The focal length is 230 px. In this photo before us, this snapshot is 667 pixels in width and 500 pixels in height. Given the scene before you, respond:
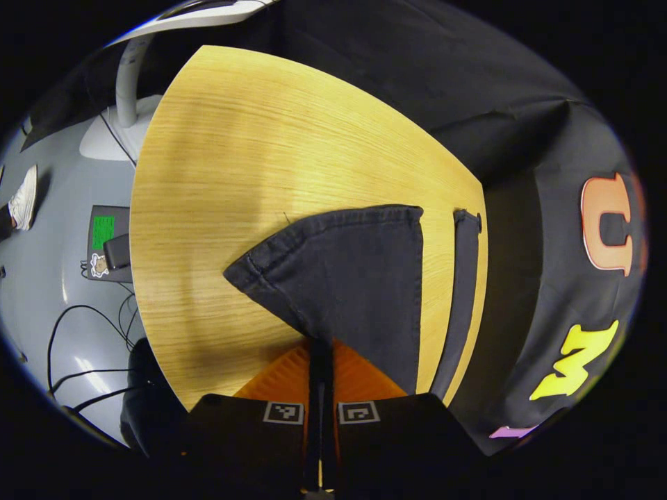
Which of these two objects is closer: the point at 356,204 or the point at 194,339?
the point at 194,339

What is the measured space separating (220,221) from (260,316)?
6.3 centimetres

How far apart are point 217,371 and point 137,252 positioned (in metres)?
0.08

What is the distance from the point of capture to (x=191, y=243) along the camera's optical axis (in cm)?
9.0

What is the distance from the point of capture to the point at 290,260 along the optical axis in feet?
0.41

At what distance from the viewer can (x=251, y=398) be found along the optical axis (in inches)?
2.75

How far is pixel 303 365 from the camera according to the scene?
0.10m

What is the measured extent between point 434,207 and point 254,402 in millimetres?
296

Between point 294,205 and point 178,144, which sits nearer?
point 178,144

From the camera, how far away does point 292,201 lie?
12.9 cm

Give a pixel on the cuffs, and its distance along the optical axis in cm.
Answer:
[333,223], 14.7 cm

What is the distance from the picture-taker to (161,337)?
7.6 cm

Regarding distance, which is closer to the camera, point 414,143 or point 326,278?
point 326,278

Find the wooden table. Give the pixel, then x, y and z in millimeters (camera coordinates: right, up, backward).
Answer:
(241,153), at (-51, 62, -105)

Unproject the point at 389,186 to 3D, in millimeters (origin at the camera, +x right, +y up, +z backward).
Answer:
(53, 68, -197)

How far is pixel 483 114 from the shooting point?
42.4 centimetres

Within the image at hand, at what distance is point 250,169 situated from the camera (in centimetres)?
11.0

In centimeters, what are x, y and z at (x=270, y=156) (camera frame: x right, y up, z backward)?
(-3.7, 6.3, -11.8)

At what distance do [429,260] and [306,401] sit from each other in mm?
232
